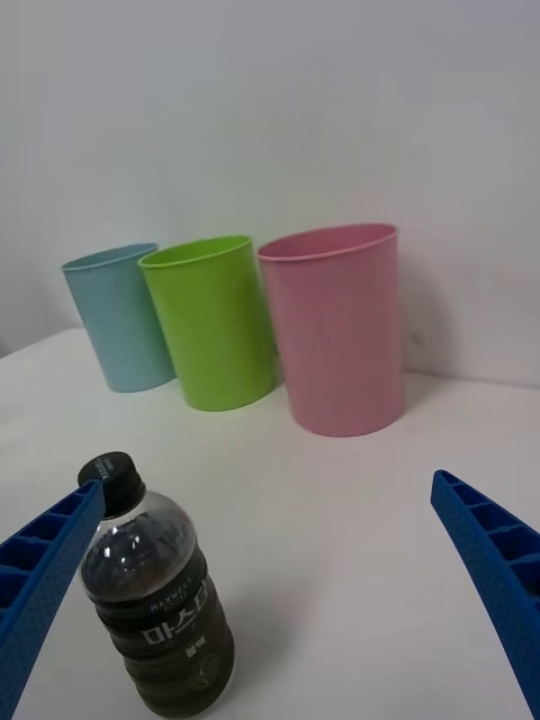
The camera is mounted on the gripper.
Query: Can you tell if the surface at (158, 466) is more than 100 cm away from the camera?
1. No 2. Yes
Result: 1.
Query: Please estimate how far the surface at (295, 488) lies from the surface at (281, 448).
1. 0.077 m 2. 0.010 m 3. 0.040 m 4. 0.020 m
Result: 1.
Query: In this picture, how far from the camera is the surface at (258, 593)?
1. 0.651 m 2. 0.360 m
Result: 2.
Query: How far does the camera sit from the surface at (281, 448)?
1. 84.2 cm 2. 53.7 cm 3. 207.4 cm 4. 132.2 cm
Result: 2.
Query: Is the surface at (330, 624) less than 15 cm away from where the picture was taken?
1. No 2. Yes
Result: 1.
